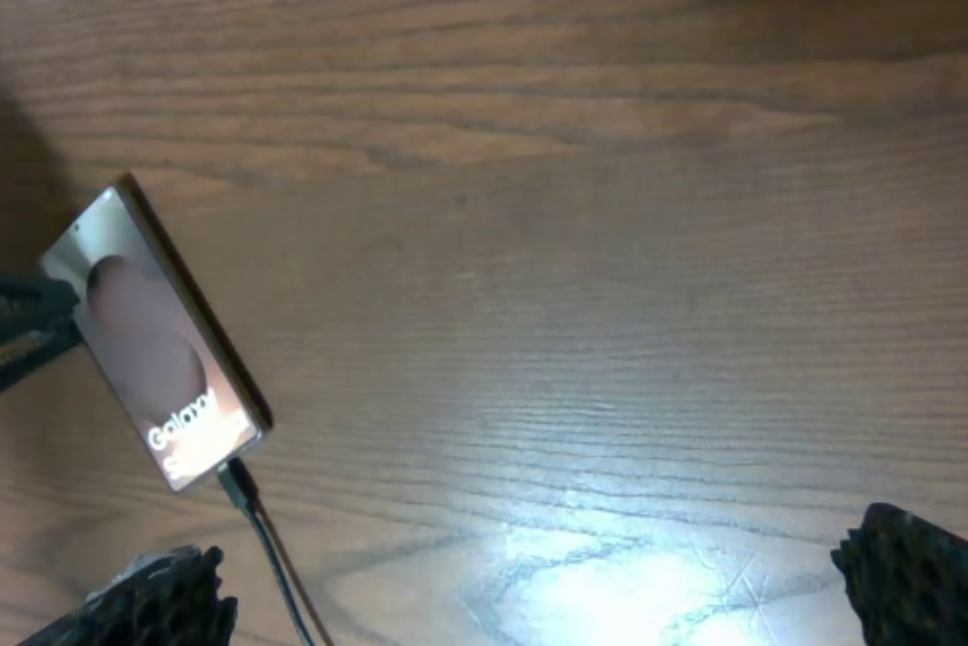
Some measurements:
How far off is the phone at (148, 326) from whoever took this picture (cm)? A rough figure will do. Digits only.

35

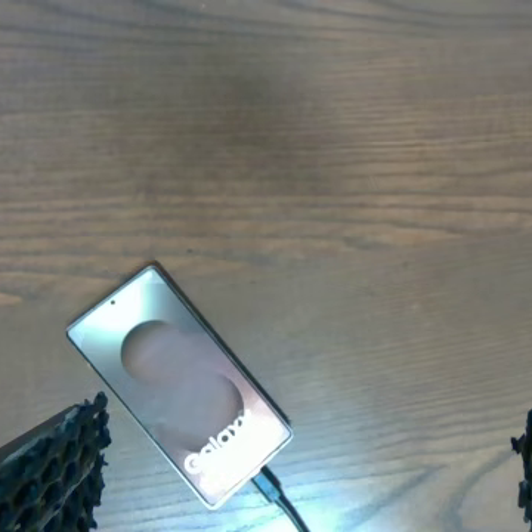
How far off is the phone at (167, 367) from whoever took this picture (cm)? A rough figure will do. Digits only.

34

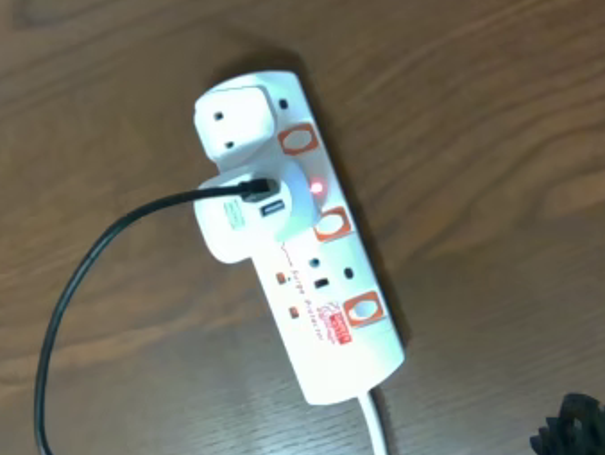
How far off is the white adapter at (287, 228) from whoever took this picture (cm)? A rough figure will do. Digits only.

33

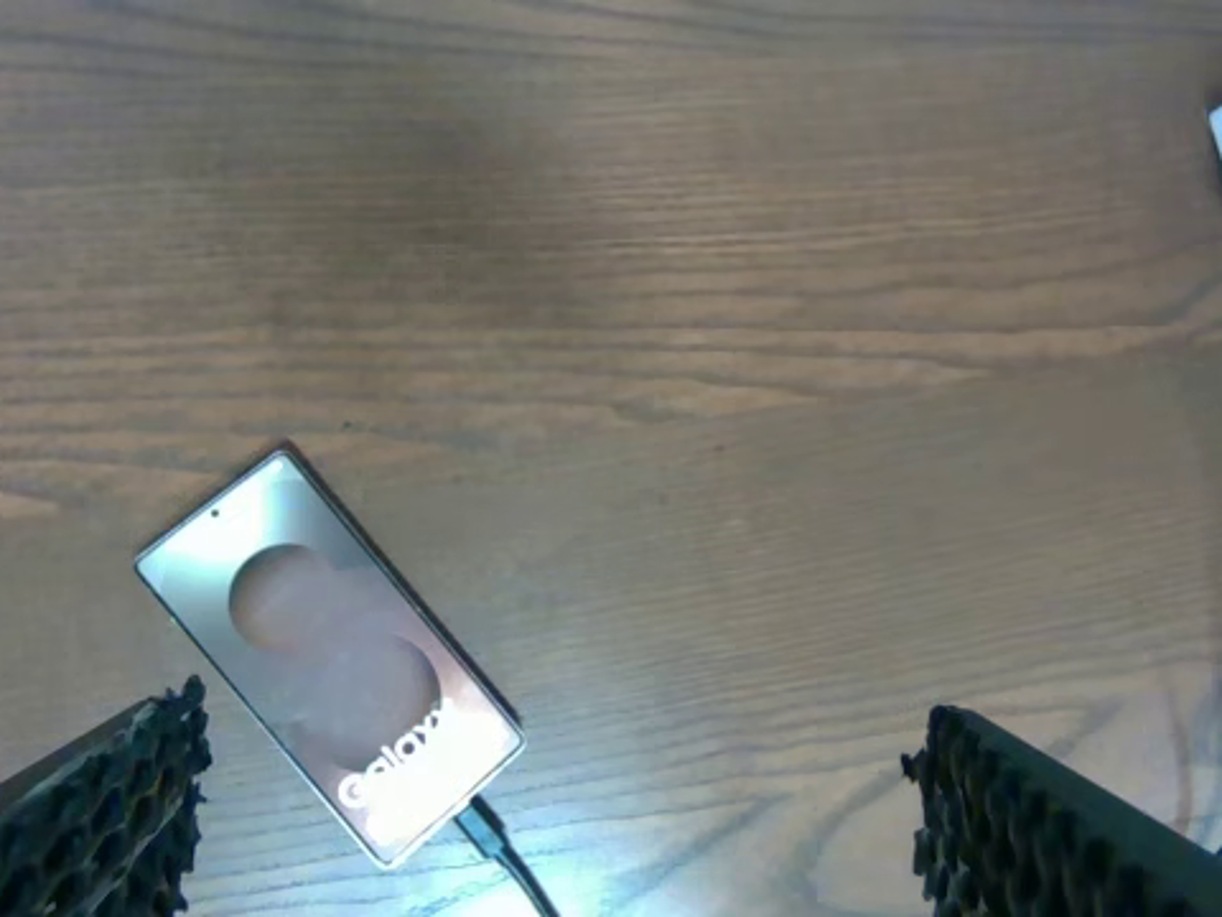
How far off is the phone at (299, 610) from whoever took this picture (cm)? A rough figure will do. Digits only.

34

